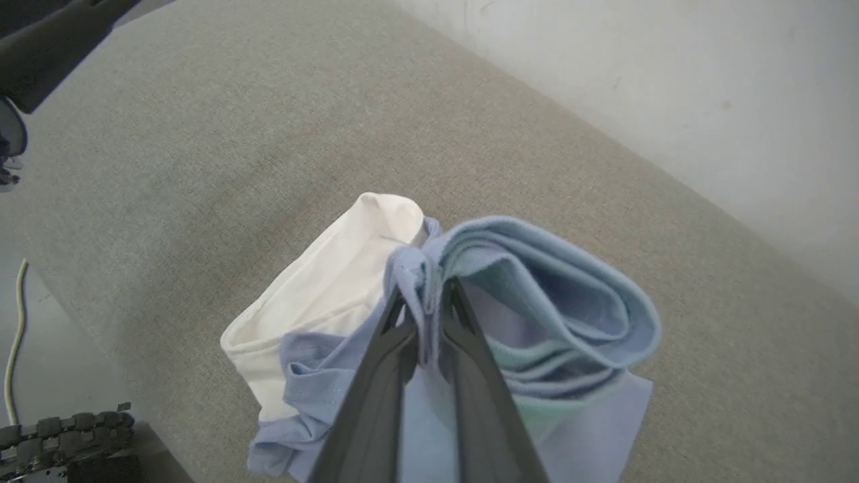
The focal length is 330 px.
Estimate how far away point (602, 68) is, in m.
0.457
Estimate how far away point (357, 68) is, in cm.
37.6
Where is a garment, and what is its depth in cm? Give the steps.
Location: (320, 297)
Opposite edges: (250, 386), (389, 194)
Size in pixels = sqrt((389 - 250)^2 + (386 - 194)^2) = 237 px
Real size ≈ 17.1 cm
Distance = focal length * real size / size in pixels = 330 * 17.1 / 237 = 23.8 cm
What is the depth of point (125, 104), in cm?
32.6
